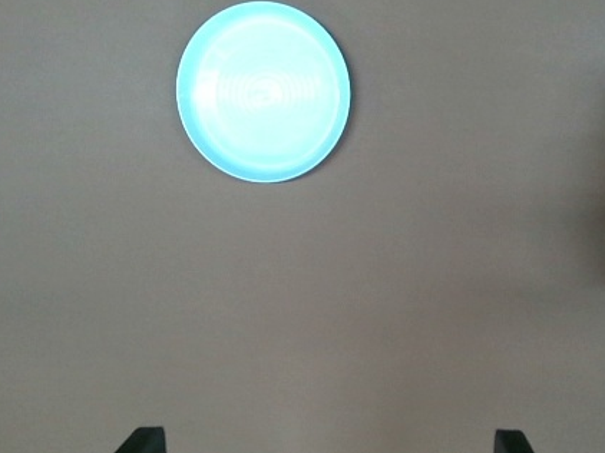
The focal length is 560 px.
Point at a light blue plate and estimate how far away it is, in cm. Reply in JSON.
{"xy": [263, 88], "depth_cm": 59.3}
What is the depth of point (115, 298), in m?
0.656
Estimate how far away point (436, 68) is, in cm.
58.7
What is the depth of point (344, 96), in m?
0.585
